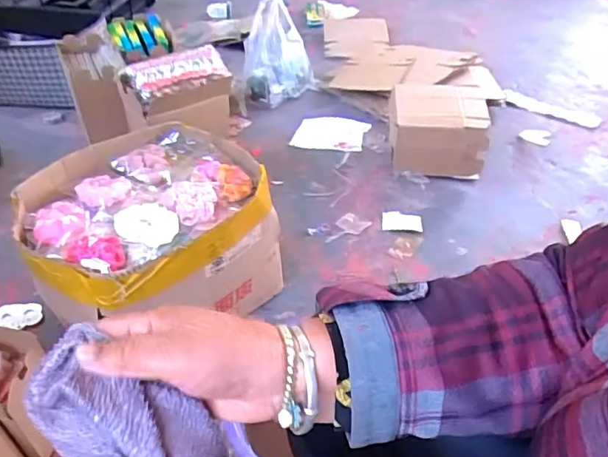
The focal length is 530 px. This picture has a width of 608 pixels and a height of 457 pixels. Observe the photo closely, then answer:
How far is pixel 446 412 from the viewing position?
1.019 ft

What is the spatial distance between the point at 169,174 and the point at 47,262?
0.244 meters

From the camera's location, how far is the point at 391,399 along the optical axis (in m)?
0.298

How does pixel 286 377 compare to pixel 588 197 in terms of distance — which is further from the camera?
pixel 588 197

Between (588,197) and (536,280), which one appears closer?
(536,280)

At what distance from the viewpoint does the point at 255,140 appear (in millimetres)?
1454

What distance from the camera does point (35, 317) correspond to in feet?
3.314

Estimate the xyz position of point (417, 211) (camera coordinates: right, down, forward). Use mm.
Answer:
(270, -36, 1302)

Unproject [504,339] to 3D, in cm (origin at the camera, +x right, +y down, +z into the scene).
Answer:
(12.0, 6.7, 32.0)

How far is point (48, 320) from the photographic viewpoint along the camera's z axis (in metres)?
1.018

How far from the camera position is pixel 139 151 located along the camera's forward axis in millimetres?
987

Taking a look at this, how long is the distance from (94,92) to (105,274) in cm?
77.6

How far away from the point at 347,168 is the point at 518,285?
111.6 centimetres

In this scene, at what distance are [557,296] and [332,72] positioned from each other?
1610 mm

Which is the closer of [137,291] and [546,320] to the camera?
[546,320]

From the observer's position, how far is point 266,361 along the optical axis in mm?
288

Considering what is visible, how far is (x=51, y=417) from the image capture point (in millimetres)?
288

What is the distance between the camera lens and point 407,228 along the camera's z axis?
124.3 cm

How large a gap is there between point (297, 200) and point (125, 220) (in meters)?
0.570

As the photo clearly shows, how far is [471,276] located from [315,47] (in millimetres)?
1790

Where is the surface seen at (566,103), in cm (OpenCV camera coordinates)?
(83.7, -39.3, 177.9)

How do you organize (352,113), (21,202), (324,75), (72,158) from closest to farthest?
1. (21,202)
2. (72,158)
3. (352,113)
4. (324,75)

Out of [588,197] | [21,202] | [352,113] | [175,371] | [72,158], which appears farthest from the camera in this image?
[352,113]
